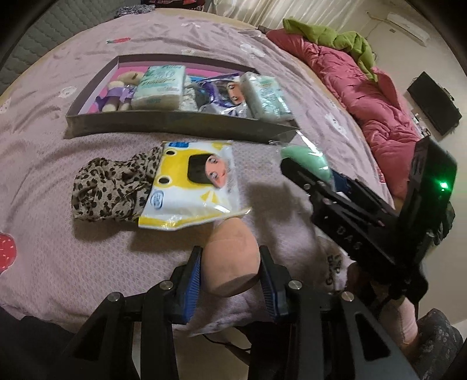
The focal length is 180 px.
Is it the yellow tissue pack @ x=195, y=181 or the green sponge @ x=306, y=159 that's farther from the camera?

the green sponge

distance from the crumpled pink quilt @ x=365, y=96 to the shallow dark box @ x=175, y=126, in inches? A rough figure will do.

34 in

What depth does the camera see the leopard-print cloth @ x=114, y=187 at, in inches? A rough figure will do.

4 in

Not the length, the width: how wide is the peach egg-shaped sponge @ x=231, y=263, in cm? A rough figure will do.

3 cm

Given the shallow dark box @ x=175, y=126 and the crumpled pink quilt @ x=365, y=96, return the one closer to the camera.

the shallow dark box

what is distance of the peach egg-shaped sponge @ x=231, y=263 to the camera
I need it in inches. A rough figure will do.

4 in

